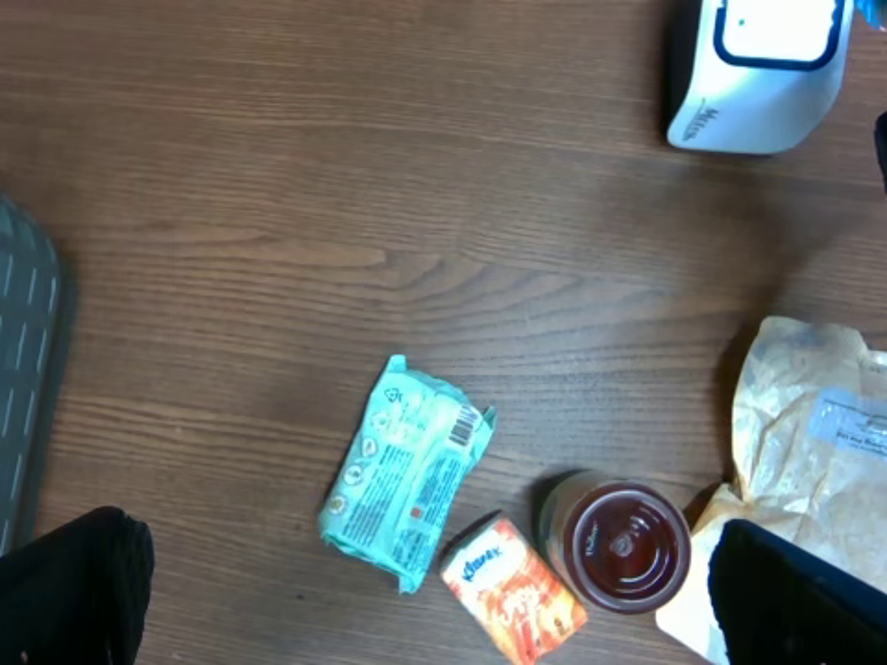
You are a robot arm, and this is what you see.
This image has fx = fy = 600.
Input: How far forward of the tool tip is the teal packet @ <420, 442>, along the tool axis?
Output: 23 centimetres.
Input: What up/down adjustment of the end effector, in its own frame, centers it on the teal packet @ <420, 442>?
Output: 15 centimetres down.
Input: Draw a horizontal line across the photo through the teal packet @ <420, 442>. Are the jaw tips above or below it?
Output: Below.
